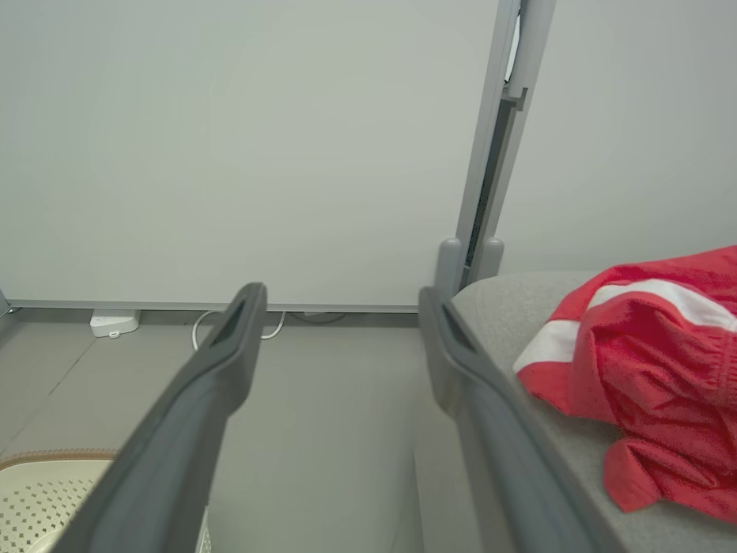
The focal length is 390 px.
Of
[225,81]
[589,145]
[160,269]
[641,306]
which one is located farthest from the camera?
[160,269]

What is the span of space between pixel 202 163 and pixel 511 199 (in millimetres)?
527

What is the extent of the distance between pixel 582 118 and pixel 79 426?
95.8cm

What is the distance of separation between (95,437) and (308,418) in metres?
0.354

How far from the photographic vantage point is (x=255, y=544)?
0.493 meters

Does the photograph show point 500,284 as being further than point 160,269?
No

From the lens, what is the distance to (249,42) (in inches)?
20.64

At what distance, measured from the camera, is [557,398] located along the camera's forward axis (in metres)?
0.256

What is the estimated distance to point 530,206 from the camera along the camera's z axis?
2.269 ft

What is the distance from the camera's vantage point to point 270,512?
0.529m

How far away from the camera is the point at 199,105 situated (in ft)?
1.859

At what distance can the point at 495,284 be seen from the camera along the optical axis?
0.435 metres

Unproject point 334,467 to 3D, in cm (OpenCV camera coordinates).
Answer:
(-5.3, 29.6, 59.1)

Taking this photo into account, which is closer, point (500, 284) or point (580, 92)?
point (500, 284)

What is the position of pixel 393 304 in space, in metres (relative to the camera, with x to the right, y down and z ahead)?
(0.050, 0.058, 0.805)

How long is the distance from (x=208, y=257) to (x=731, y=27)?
2.921ft

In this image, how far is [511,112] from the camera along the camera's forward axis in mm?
600

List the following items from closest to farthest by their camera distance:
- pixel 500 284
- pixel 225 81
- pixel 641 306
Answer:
pixel 641 306 → pixel 500 284 → pixel 225 81

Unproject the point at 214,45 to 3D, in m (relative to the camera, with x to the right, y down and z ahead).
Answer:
(-0.216, -0.325, 0.523)

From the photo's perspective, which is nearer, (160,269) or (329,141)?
(329,141)

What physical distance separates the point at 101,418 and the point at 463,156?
0.755 m

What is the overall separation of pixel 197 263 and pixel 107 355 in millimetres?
276

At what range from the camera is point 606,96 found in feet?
1.924
